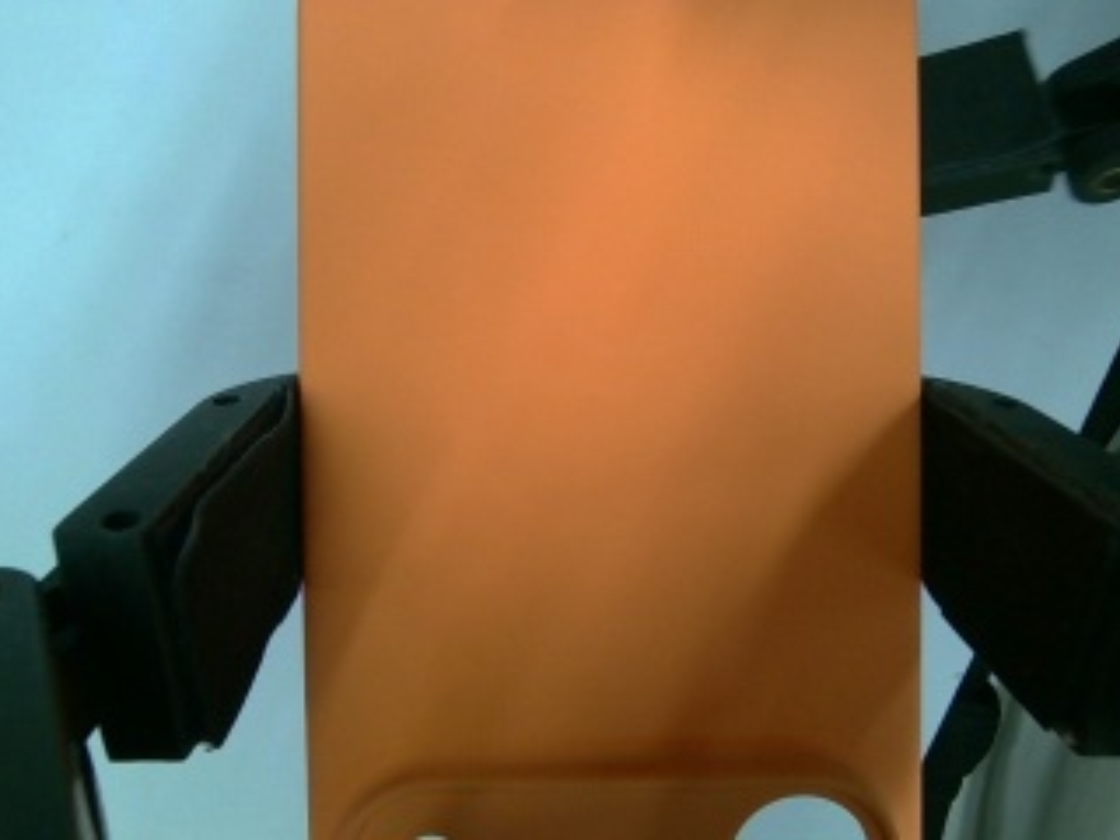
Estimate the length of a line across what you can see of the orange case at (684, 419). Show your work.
True size ≈ 6.8 cm
Endpoints: (309, 419), (915, 419)
Size in the image = 915 − 309 = 606 px
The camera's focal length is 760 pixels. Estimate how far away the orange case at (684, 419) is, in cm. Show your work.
Depth = focal length × true size ÷ size in the image = 760 × 6.8 ÷ 606 = 8.5 cm
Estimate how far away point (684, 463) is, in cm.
8.5
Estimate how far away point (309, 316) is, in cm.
8.4
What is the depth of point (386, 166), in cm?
8.3
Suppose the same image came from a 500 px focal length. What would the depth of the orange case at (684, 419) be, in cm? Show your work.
Depth = focal length × true size ÷ size in the image = 500 × 6.8 ÷ 606 = 5.6 cm
